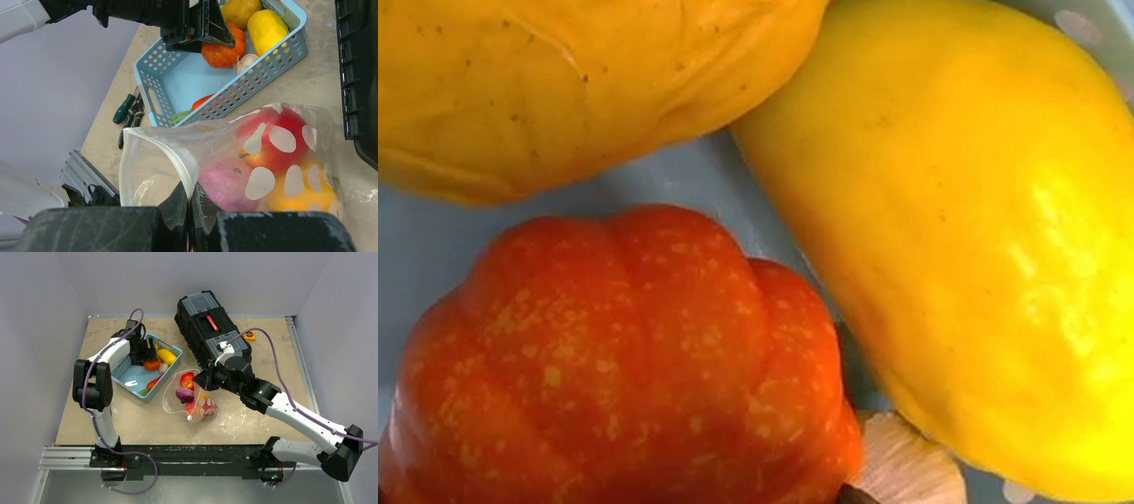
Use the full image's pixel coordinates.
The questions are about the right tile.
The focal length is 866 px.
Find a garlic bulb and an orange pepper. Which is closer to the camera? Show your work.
Garlic bulb: at (902, 484), depth ~ 16.9 cm
Orange pepper: at (615, 417), depth ~ 11.8 cm
Compare the depths: 11.8 < 16.9
Closer to the camera: orange pepper
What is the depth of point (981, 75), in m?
0.126
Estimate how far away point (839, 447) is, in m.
0.137
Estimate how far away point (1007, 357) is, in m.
0.145
